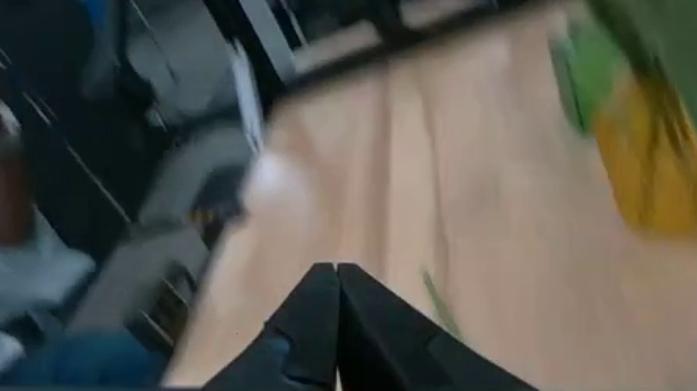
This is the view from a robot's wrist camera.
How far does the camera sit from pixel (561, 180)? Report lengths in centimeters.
The camera is 39.9 centimeters from pixel (561, 180).

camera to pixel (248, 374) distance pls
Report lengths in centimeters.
Pixel (248, 374) sits about 5.9 centimeters away.

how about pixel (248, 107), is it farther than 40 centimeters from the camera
yes

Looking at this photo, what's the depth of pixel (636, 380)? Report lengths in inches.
The depth is 10.5 inches.

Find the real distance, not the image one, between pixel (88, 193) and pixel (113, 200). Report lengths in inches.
About 6.2 inches, straight-line.

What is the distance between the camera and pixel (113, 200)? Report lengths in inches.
102.2 inches from the camera.

